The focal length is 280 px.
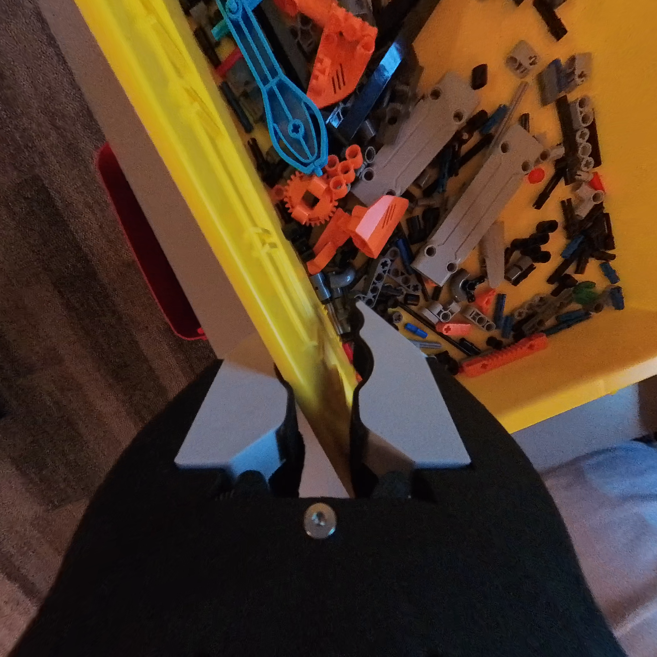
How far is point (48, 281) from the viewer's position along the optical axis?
83.7 cm

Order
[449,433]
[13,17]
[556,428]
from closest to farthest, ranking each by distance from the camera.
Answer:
[449,433] → [556,428] → [13,17]

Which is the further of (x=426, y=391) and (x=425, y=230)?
(x=425, y=230)

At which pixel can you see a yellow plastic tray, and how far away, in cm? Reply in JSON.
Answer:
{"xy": [199, 149], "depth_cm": 8.0}

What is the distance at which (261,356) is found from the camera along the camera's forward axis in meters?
0.096

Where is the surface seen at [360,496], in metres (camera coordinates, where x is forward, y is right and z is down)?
(0.102, 0.012, 0.062)

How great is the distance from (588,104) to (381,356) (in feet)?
0.630

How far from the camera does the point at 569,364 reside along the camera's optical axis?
167 millimetres

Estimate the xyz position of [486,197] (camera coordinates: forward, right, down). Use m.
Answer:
(0.153, 0.087, -0.073)

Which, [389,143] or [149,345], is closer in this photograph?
[389,143]

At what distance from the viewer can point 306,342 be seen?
0.349 ft

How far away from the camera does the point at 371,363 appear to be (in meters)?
0.094

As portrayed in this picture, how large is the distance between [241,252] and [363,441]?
2.50 inches

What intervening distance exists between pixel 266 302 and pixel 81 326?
1.102 metres

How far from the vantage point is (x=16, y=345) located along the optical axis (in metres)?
0.883

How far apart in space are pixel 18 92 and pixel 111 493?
1187mm

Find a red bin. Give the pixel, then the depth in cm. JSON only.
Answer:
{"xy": [142, 241], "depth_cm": 61.5}

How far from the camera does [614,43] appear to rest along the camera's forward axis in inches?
5.53

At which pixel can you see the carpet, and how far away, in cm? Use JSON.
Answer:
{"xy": [53, 284], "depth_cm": 84.0}

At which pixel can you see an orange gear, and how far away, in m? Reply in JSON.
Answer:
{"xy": [309, 201], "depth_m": 0.154}

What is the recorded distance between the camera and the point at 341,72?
0.133 meters
